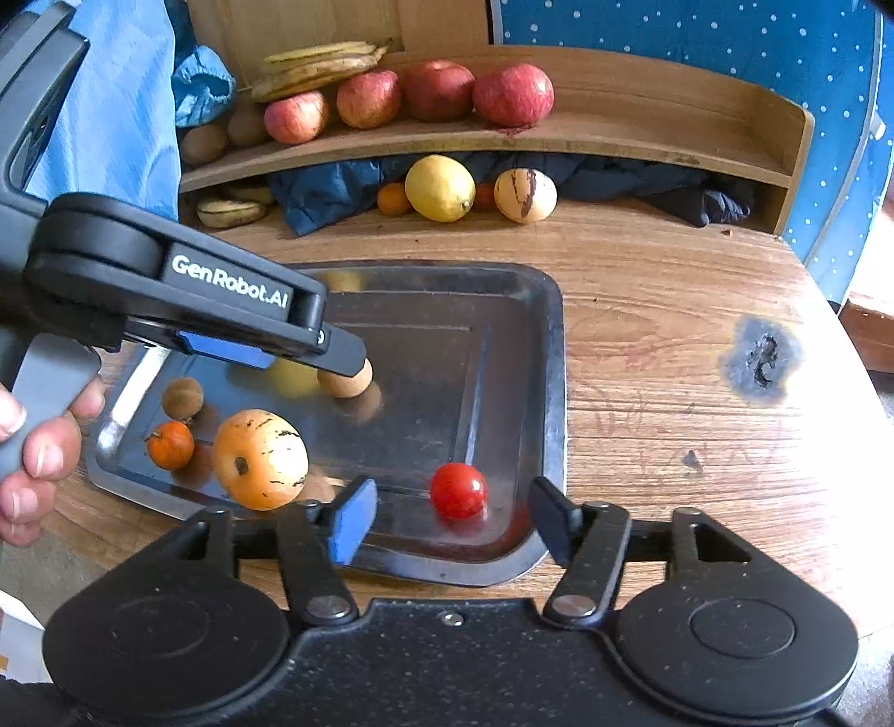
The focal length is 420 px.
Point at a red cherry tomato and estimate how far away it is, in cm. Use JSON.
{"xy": [459, 489], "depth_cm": 17.3}
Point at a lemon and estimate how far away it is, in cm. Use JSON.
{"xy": [441, 187], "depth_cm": 30.7}
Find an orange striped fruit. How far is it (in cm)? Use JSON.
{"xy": [259, 459], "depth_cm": 16.8}
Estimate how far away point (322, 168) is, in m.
0.344
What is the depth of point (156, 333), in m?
0.151
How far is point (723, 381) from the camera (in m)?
0.216
